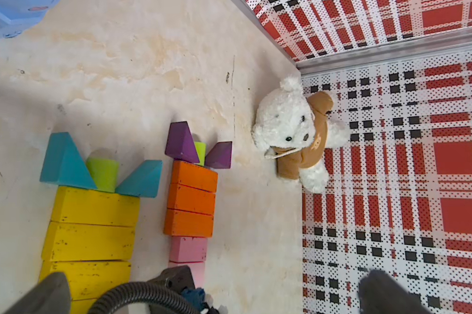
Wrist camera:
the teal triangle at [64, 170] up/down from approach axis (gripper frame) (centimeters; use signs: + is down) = 7.7
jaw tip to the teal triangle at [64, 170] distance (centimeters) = 21.7
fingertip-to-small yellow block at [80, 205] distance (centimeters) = 24.0
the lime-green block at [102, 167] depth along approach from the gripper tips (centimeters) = 20.0
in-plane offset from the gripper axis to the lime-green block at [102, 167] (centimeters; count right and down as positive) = (-11.4, 10.4)
